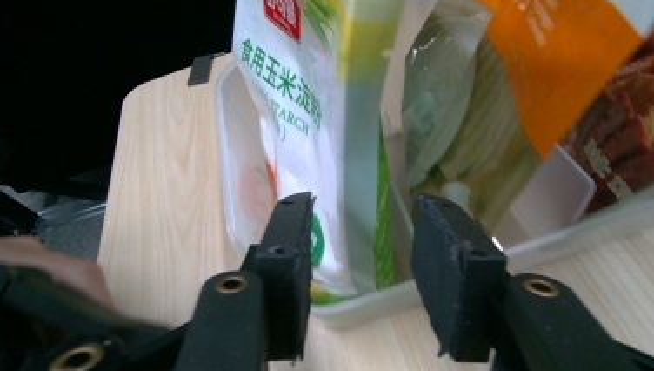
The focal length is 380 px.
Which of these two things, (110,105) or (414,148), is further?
(110,105)

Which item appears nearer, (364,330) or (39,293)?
(39,293)

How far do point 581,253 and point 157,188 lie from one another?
11.62 inches

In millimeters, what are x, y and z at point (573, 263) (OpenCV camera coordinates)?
(132, 42, 201)

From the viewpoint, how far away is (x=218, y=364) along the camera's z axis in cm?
5.1

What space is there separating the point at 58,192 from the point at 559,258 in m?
1.33

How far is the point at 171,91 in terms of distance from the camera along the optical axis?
383 mm

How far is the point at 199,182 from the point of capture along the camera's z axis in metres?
0.30

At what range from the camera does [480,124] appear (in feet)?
0.47

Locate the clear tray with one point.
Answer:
(559, 202)

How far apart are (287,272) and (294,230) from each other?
13mm

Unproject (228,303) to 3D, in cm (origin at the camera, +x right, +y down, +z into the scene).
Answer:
(-1.7, 2.0, 6.3)

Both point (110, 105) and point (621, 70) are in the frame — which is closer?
point (621, 70)

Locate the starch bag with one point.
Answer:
[306, 117]

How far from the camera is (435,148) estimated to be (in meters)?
0.17

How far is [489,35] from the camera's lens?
0.15 metres

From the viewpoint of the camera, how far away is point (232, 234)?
146 mm

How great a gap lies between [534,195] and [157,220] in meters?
0.25

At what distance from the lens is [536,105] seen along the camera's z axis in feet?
0.37
